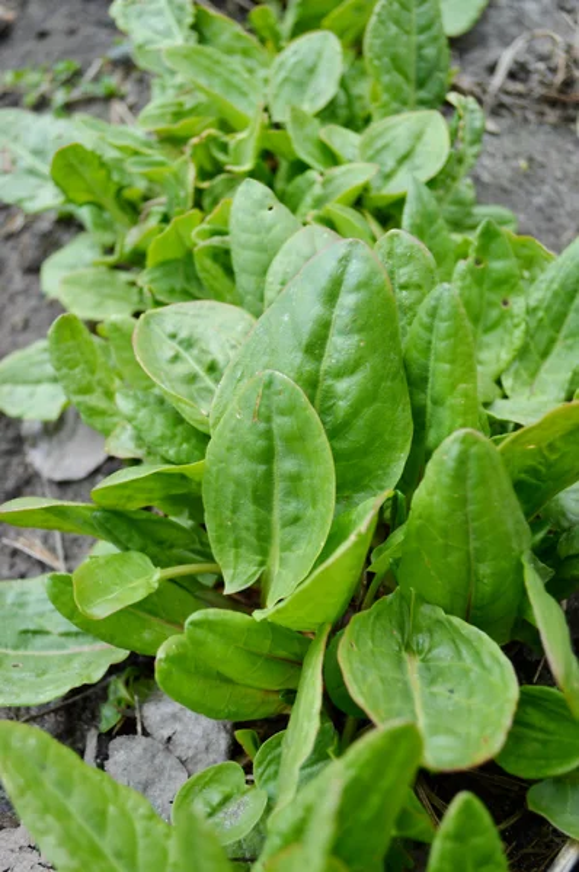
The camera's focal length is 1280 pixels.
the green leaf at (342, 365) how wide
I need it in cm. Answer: Around 6.1 cm, I'd say.
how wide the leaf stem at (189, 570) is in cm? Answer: My estimate is 0.4 cm.
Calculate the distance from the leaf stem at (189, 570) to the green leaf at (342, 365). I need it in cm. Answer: They're about 10.4 cm apart.
